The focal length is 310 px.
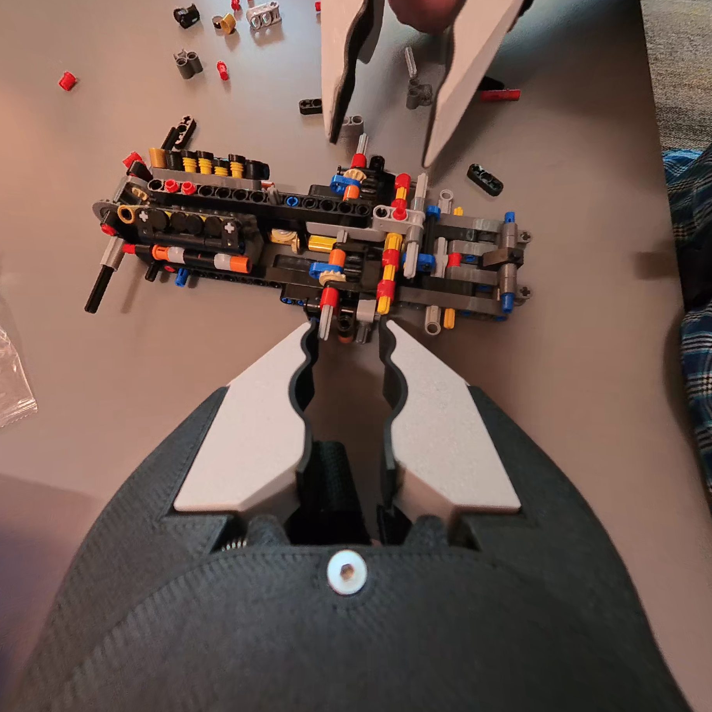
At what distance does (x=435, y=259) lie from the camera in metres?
0.160

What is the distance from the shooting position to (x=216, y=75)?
0.205m

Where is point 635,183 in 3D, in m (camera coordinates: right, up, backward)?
(0.162, 0.100, -0.186)

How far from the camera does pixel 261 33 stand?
0.216 metres

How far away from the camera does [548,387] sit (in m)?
0.154

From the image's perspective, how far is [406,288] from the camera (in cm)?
15.1

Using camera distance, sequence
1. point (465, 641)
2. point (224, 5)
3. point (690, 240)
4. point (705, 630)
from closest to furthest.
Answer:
point (465, 641)
point (705, 630)
point (690, 240)
point (224, 5)

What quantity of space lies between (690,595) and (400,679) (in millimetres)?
171

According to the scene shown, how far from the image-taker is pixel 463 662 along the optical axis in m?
0.041

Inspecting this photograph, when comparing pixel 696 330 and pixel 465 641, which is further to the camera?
pixel 696 330

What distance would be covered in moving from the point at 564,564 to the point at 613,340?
0.148 m

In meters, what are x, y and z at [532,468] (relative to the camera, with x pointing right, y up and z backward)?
(0.039, -0.025, -0.071)

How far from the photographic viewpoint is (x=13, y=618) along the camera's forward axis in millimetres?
125

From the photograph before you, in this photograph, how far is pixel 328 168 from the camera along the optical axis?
187 millimetres

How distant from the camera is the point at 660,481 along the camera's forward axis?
14.3 centimetres

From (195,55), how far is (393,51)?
0.426ft

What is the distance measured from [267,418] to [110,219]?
136 mm

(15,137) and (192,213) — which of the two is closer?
(192,213)

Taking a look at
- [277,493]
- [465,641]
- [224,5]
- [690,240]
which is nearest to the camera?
[465,641]

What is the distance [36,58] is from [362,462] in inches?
13.32

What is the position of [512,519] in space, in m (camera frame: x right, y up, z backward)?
(0.030, -0.032, -0.061)

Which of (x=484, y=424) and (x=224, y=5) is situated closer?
(x=484, y=424)

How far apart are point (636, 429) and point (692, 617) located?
0.074 metres
